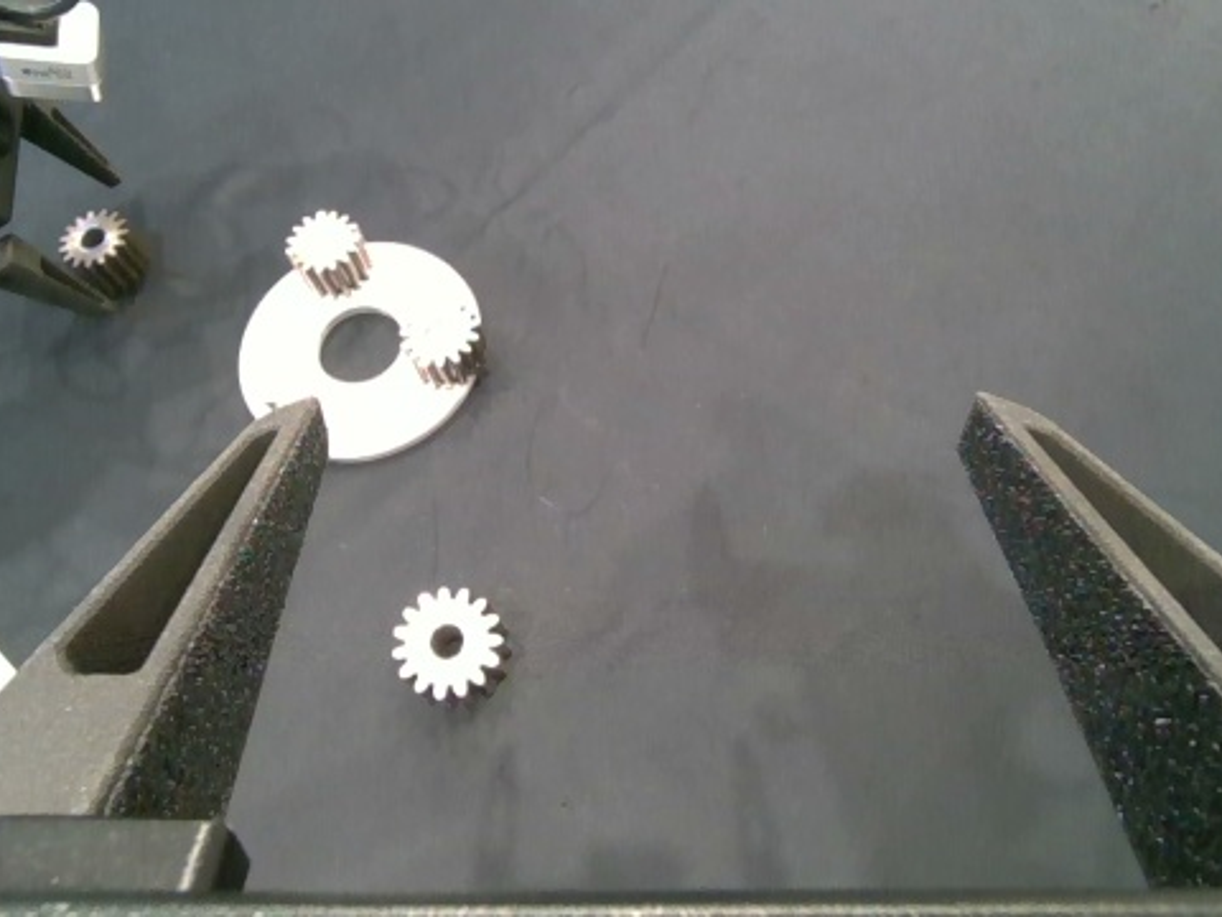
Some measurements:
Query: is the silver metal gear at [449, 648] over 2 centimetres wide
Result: yes
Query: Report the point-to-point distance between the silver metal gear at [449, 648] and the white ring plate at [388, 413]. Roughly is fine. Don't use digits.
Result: thirteen centimetres
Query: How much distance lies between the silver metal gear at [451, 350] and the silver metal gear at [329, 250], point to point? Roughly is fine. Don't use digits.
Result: nine centimetres
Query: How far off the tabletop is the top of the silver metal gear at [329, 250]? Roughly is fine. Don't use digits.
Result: four centimetres
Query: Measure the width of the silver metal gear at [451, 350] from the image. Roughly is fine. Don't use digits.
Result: four centimetres
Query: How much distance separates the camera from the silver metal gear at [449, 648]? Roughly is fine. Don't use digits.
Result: forty centimetres
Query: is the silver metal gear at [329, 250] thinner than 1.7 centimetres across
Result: no
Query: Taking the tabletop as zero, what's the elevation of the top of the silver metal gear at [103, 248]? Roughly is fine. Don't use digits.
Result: three centimetres
